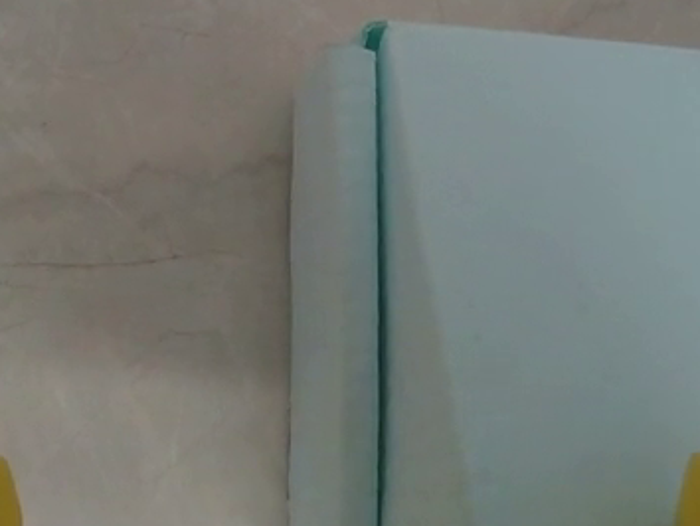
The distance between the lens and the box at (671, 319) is 111 mm.
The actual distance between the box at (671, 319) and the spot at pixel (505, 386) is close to 28 mm.
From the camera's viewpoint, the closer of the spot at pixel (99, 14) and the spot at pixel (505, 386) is the spot at pixel (505, 386).
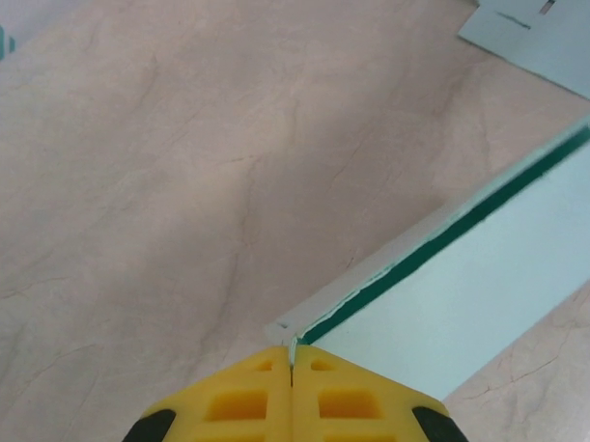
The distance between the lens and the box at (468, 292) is 119 mm.
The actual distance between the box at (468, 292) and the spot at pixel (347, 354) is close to 44 mm.
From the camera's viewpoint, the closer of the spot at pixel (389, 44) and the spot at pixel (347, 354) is the spot at pixel (347, 354).
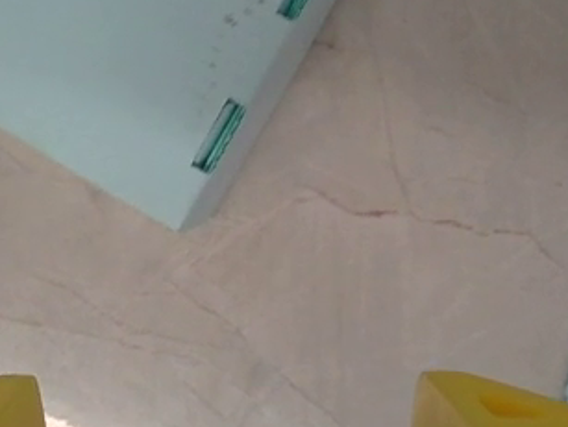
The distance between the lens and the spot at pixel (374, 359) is 233 mm.
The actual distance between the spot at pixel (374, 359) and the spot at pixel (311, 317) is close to 23 mm.
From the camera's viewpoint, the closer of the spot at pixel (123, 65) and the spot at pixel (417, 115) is the spot at pixel (123, 65).
